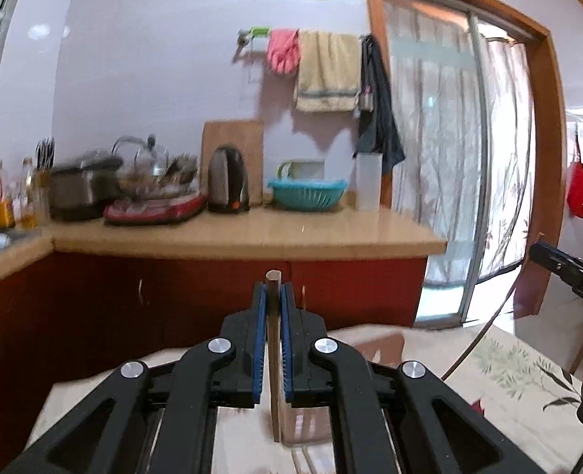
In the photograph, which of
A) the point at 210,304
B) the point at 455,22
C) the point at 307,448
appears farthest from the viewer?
the point at 455,22

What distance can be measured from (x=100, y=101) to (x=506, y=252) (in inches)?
105.99

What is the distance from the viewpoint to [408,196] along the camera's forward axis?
1.424 metres

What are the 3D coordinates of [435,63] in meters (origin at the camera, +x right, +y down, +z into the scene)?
(0.859, -0.985, 1.239)

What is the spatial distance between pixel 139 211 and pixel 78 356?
1.860ft

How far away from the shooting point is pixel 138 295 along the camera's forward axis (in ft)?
2.233

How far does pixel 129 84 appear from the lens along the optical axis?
1.012 metres

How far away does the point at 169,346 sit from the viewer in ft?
2.389

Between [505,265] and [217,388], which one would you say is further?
[505,265]

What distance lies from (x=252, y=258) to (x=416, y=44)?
1517 millimetres

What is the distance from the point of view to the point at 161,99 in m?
1.045

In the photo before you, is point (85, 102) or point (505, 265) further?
point (505, 265)

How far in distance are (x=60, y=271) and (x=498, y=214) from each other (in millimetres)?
2276

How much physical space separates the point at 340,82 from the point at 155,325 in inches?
42.79

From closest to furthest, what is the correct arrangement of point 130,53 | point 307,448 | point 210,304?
point 307,448
point 210,304
point 130,53

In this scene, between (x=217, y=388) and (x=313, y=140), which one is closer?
(x=217, y=388)

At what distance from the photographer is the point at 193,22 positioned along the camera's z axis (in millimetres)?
948

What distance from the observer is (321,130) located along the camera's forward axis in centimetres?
111.7

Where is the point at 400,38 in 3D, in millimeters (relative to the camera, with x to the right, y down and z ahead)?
(639, -1105, 1205)

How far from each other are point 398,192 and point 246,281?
41.94 inches

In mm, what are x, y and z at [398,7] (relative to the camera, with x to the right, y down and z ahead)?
(669, -1336, 1150)

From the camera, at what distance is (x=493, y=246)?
1.539m

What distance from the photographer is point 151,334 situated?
716mm
